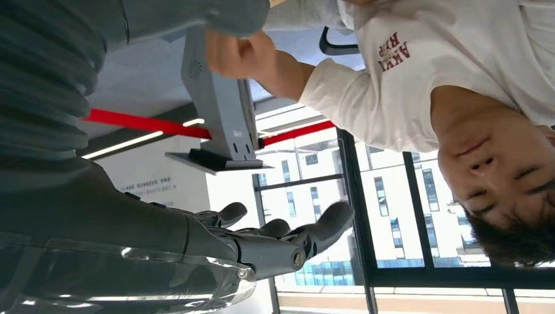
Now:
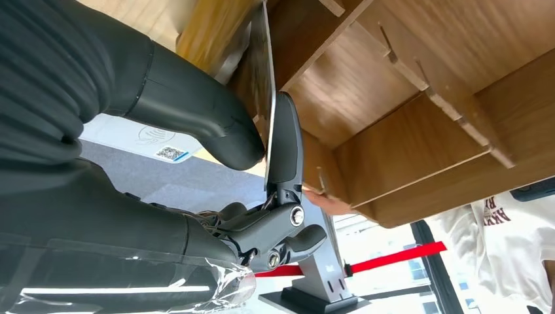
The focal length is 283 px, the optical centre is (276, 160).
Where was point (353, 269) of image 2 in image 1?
[265, 142]
